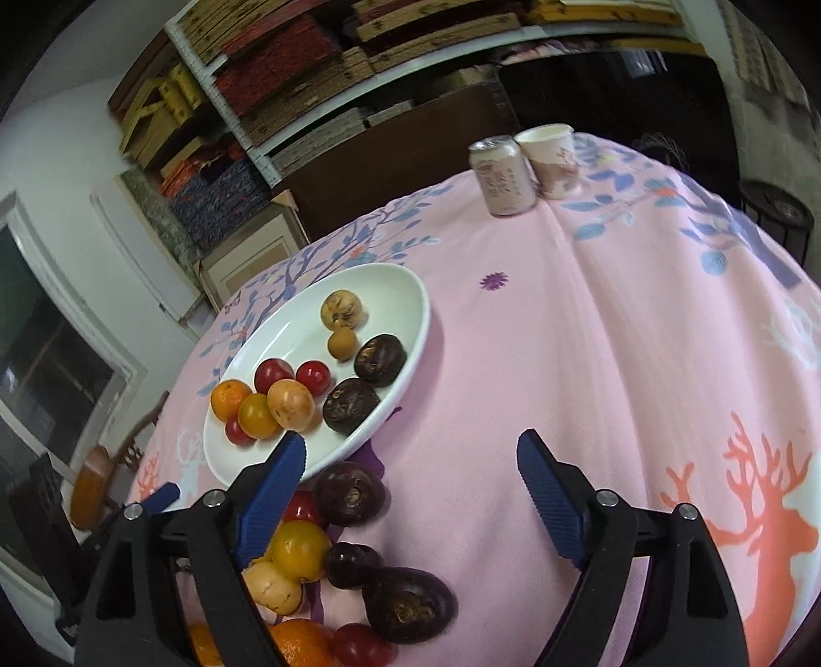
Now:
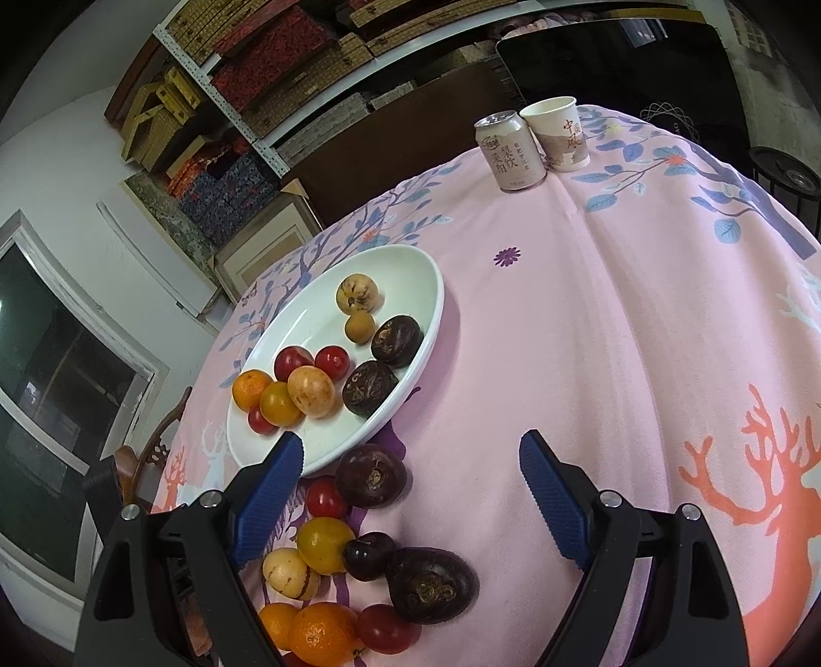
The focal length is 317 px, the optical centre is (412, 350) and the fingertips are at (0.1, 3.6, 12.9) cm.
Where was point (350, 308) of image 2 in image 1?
[334, 323]
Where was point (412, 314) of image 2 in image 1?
[397, 334]
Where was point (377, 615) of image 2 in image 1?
[353, 634]
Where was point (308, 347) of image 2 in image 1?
[289, 360]
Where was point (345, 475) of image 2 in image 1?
[323, 491]
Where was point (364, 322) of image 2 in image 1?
[347, 339]
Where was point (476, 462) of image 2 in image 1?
[456, 484]
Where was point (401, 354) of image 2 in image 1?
[383, 373]
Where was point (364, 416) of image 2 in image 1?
[343, 433]
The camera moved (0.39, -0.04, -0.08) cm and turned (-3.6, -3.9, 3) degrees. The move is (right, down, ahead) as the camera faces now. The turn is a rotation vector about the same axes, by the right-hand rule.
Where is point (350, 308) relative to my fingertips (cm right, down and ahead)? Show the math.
In image 1: (334, 323)
Lens distortion: small
Corrected for the turn = (334, 323) rotated by (3.6, 3.9, -3) degrees = (354, 307)
Shift in x = 354 - 350 = 4 px, too small to triangulate
Depth by eye ~ 29.7 cm
Right of the camera ~ -6.0 cm
Down from the camera ~ -4.1 cm
From the fingertips = (right, down, depth) - fingertips = (-6.0, -4.1, 29.7) - (0.1, 3.6, 12.9) = (-6.1, -7.7, 16.8) cm
Between the fingers? no
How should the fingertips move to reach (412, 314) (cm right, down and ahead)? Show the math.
In image 1: (397, 334)
Lens distortion: small
Corrected for the turn = (397, 334) rotated by (3.6, 3.9, -3) degrees = (417, 314)
Shift in x = 417 - 412 = 5 px, too small to triangulate
Depth by eye ~ 26.9 cm
Right of the camera = (x - centre x) * depth / focal length = (412 - 412) * 26.9 / 317 = 0.0 cm
Down from the camera = (y - centre y) * depth / focal length = (314 - 350) * 26.9 / 317 = -3.1 cm
From the fingertips = (right, down, depth) - fingertips = (0.0, -3.1, 26.9) - (0.1, 3.6, 12.9) = (-0.1, -6.7, 14.0) cm
Between the fingers? no
